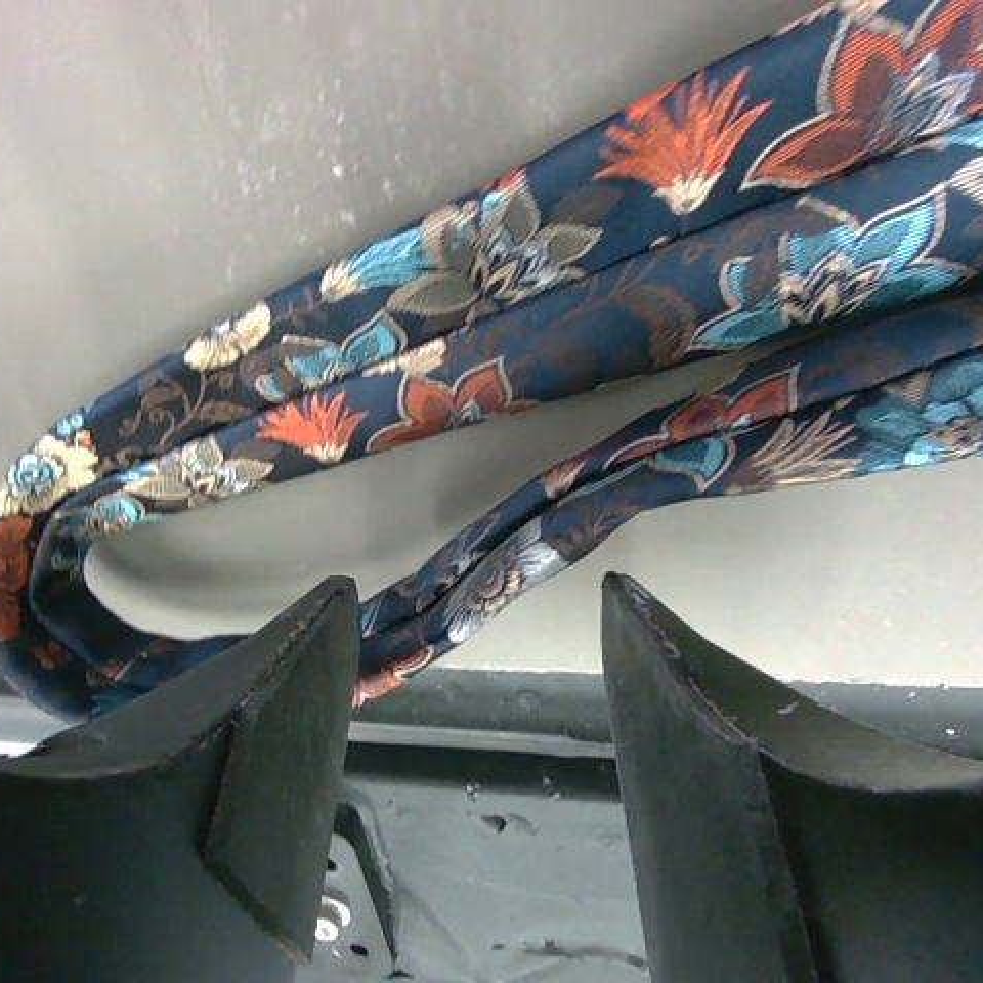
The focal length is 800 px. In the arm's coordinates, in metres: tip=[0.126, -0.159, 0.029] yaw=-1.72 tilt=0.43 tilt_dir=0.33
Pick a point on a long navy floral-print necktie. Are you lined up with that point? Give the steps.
Long navy floral-print necktie: pixel (877, 193)
Going straight down, the gripper lands at: (476, 595)
Gap right in the image ≈ 0.057 m
Gap up in the image ≈ 0.070 m
Image right, in the arm's axes = (cos(yaw), sin(yaw)) = (cos(-1.72), sin(-1.72)) = (-0.149, -0.989)
Image up, in the arm's axes = (-sin(yaw), cos(yaw)) = (0.989, -0.149)
Move = gap right * image right + gap up * image up = 0.057 * (-0.149, -0.989) + 0.070 * (0.989, -0.149) = (0.061, -0.067) m
New position = tip + move = (0.126, -0.159) + (0.061, -0.067) = (0.187, -0.226) m
Distance to move = sqrt(0.061^2 + (-0.067)^2) = 0.091 m
Lined up (within 0.02 m)? 0.091 >= 0.02, so no
